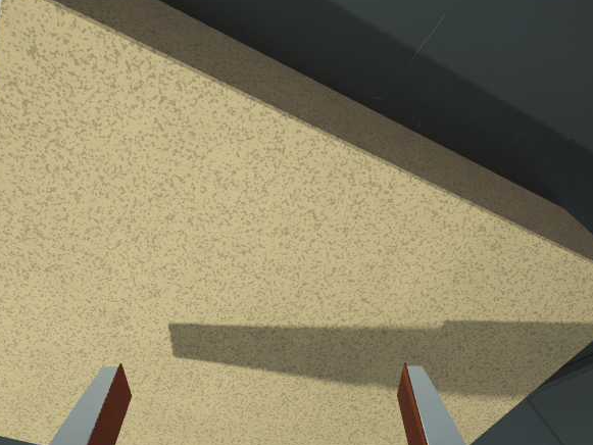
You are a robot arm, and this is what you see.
Relative to the camera, is the surface at <347, 159> farther off than the surface at <325, 290>?
A) No B) Yes
=> A
Straight-line distance, the surface at <343, 288> to the box near <245, 252>?
A) 2 centimeters B) 4 centimeters
=> B
How far from the camera would you say the box near <245, 252> is?
A) 14 centimeters B) 28 centimeters C) 55 centimeters D) 7 centimeters
=> A
